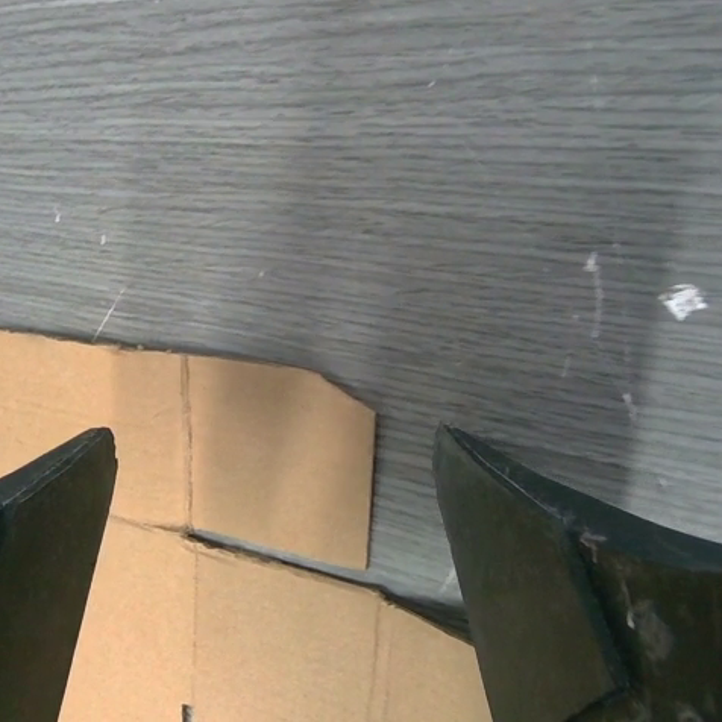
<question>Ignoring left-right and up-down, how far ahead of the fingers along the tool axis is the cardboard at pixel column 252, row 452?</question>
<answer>11 millimeters</answer>
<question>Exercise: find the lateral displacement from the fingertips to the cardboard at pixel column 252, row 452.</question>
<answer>5 millimeters to the left</answer>
